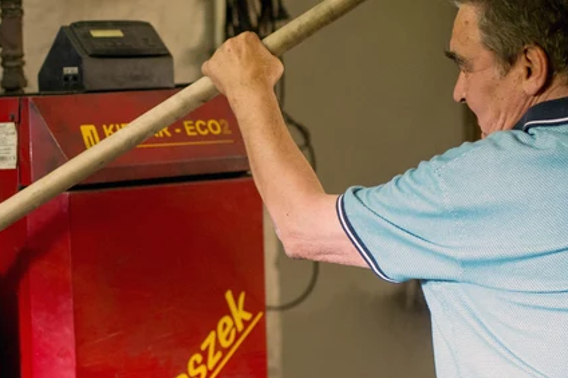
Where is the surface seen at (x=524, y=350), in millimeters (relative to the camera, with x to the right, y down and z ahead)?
(284, 192, 1613)

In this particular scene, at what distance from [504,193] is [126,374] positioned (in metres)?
0.95

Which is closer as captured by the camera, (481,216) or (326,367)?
(481,216)

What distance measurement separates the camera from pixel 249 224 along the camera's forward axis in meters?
2.46

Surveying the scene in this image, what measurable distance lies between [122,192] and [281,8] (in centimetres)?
126

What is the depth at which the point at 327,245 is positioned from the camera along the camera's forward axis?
167cm

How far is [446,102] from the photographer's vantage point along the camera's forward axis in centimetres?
411

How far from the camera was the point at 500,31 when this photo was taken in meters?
1.70

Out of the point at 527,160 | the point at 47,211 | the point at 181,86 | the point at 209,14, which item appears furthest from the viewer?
the point at 209,14

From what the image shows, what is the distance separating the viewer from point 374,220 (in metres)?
1.63

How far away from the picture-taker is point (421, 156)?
4066 millimetres

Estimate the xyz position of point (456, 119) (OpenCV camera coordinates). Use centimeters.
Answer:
(52, -21, 412)

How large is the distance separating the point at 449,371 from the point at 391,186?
0.89 ft

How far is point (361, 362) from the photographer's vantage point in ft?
12.8

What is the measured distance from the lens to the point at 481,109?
1.77m

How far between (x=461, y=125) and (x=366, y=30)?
1.51 feet

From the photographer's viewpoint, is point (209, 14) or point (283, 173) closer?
point (283, 173)

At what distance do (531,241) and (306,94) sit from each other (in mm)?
2234

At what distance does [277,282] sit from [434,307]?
1952mm

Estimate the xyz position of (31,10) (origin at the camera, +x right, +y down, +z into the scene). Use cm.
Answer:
(-58, -42, 305)

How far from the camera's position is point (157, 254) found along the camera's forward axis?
2327mm

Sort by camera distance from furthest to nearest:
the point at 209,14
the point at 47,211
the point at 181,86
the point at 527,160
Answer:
the point at 209,14 > the point at 181,86 > the point at 47,211 > the point at 527,160

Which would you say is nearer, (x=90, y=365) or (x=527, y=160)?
(x=527, y=160)
